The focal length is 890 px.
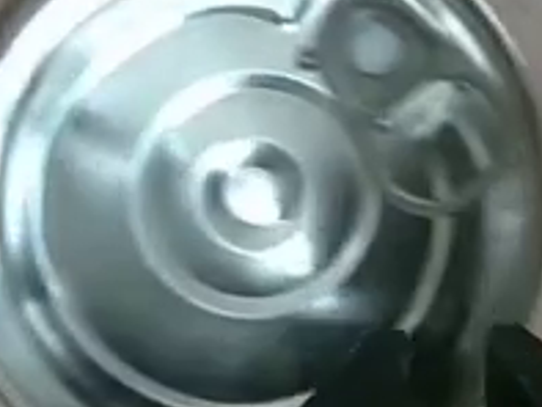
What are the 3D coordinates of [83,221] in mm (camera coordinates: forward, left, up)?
(167, 33, -3)

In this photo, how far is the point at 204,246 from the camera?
0.536ft

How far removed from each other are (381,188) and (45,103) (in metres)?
0.062

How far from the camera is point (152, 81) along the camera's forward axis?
16.5 cm

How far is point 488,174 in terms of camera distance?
157 mm

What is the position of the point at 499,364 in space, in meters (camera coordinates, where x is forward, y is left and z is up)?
(0.094, -0.025, -0.017)

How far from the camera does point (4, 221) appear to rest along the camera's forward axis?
169mm

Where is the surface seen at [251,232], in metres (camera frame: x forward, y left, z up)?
(0.162, 0.003, -0.005)

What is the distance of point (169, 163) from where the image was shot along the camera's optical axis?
0.164 m

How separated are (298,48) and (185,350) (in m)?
0.058

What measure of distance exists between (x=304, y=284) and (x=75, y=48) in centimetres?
5.9

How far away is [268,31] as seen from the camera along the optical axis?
162 millimetres

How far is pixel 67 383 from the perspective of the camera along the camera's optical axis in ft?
0.551

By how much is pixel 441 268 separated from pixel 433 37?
0.041m

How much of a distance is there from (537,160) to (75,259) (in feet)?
0.280

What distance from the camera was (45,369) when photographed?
0.552ft

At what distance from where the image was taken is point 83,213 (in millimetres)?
167
